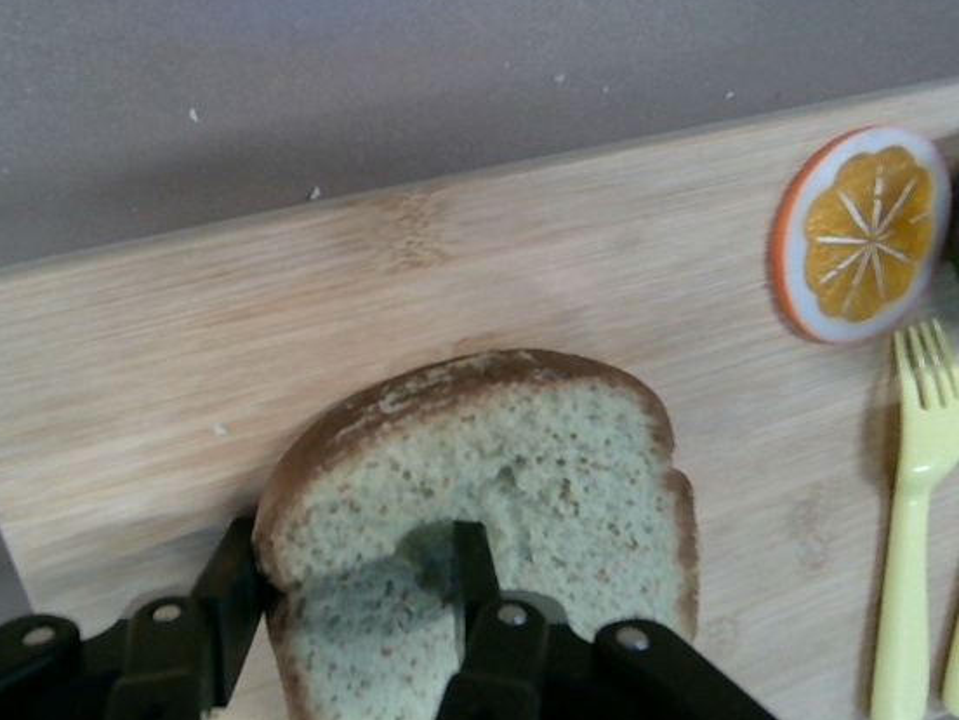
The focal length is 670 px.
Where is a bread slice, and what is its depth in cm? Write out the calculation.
Pixel: (542, 468)
Edge pixels: (283, 594), (672, 464)
Span in the image = sqrt((672 - 283)^2 + (594 - 464)^2) = 410 px
Physical span: about 9.4 cm
Depth = focal length * physical span / span in the image = 670 * 9.4 / 410 = 15.4 cm
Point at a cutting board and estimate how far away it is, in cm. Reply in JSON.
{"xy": [370, 293], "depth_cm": 15.0}
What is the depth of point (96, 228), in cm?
14.5
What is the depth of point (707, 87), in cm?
17.6
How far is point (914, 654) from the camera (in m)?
0.231
